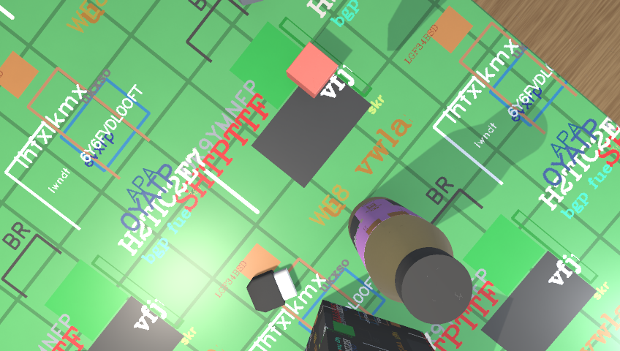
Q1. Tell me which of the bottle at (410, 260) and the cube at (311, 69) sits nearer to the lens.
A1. Closer: the bottle

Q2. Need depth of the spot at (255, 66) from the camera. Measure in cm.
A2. I'd say 30.7cm.

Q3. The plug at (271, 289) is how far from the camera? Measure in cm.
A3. It's about 30.8cm away.

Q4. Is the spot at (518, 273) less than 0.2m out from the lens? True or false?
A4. false

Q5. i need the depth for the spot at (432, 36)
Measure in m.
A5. The depth is 0.307m.

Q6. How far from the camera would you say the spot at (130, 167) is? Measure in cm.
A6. It's roughly 31.1cm from the lens.

